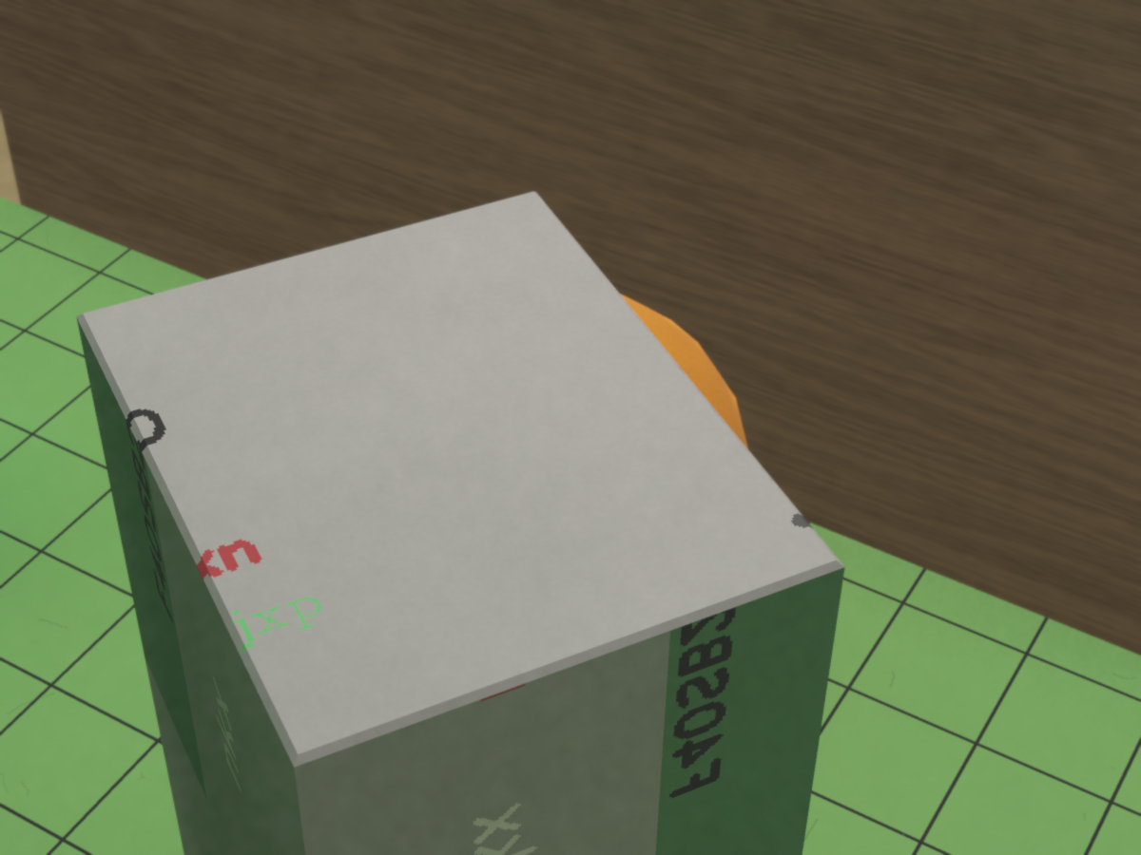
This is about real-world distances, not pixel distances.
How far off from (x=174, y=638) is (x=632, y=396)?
0.07 meters

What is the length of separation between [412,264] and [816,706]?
82 millimetres

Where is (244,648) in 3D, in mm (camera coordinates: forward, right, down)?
(217, -36, 24)

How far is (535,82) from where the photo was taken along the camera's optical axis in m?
0.57

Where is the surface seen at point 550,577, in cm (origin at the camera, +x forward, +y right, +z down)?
(22.5, -0.2, 1.7)

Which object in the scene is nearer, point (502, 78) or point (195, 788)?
point (195, 788)

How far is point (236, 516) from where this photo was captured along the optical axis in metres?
0.23

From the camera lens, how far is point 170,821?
0.37 meters

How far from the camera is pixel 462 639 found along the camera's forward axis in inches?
8.58

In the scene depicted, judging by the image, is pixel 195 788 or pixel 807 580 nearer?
pixel 807 580

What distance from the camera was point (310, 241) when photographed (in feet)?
2.20

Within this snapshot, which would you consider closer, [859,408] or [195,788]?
[195,788]

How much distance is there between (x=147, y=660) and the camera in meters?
0.30

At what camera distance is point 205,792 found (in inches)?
11.21

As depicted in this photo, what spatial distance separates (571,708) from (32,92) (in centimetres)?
54.1

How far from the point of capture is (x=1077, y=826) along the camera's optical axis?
0.37m

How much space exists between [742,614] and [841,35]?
1.036ft

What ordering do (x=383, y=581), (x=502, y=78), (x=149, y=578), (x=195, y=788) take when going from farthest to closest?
(x=502, y=78)
(x=195, y=788)
(x=149, y=578)
(x=383, y=581)

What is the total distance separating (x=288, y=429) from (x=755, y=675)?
0.07 m

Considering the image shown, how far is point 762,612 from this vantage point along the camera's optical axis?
226 mm

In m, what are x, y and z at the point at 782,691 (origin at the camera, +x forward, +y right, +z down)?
(0.238, 0.026, 0.032)

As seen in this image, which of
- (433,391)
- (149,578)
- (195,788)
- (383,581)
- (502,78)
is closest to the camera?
(383,581)

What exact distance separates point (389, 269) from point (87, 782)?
0.15 metres
